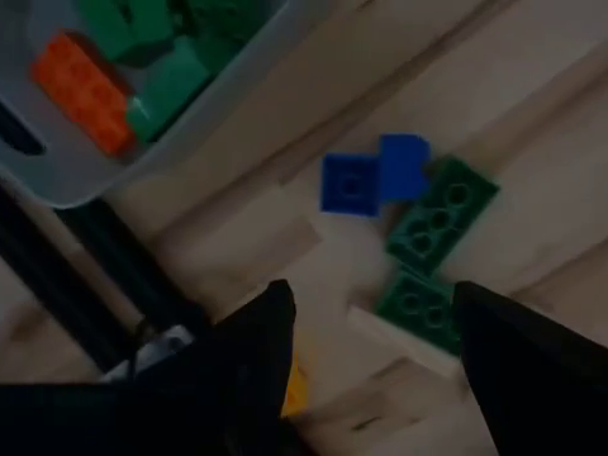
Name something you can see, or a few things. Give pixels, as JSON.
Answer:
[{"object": "grey bin", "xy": [99, 177]}]

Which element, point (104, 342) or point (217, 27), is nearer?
point (217, 27)

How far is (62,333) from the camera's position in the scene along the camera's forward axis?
298mm

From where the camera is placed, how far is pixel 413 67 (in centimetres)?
21.8

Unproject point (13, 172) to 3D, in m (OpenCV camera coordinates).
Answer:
(-0.134, -0.025, 0.201)

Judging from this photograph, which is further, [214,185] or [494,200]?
[214,185]

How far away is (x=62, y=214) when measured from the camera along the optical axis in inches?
10.37

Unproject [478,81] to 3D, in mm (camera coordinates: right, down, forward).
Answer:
(93, -79, 212)

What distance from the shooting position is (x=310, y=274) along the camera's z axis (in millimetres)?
260

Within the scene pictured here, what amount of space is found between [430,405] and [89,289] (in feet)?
0.791

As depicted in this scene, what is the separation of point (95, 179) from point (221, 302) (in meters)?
0.109

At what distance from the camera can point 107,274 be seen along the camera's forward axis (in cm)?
28.6

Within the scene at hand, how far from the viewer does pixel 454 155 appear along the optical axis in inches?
8.81

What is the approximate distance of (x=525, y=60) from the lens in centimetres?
20.5

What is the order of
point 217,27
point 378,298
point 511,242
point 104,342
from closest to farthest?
point 217,27 < point 511,242 < point 378,298 < point 104,342

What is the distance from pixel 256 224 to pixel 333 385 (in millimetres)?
121

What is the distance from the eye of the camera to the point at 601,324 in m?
0.229

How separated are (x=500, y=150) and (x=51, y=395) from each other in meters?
0.231
